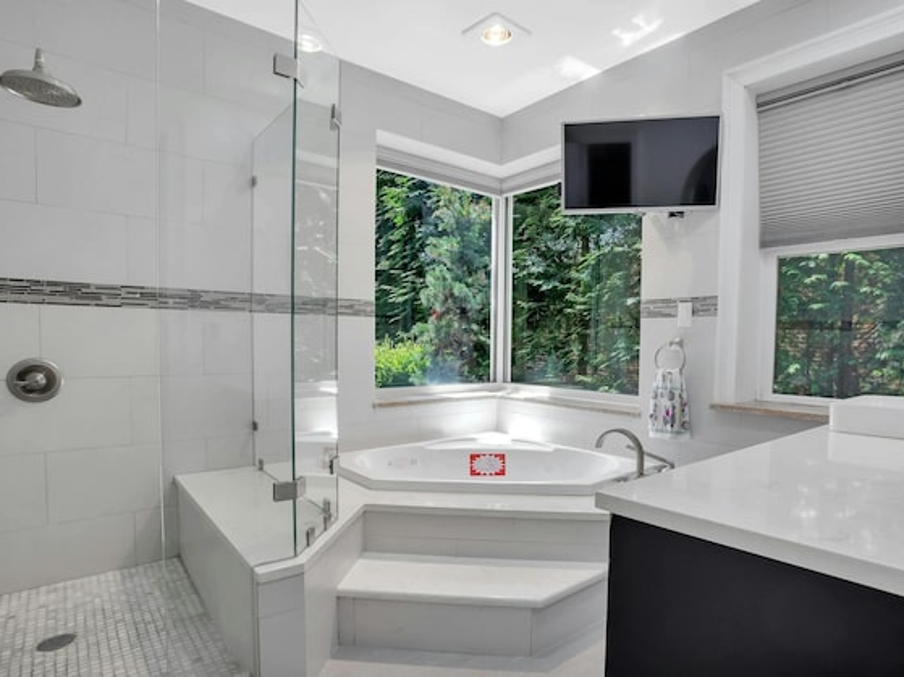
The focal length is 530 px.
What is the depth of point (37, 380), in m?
1.958
